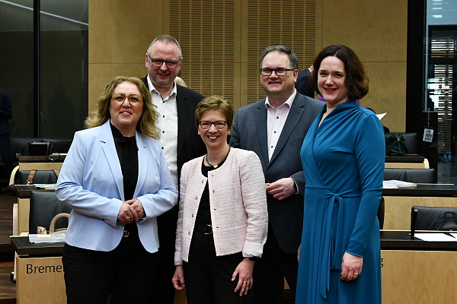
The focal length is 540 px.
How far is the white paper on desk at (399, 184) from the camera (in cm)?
509.8
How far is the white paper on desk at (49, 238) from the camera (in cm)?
329.9
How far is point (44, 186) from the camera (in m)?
5.137
